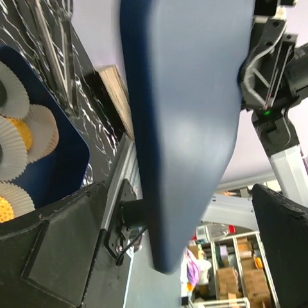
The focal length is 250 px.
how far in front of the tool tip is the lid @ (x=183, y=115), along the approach 1.1 centimeters.
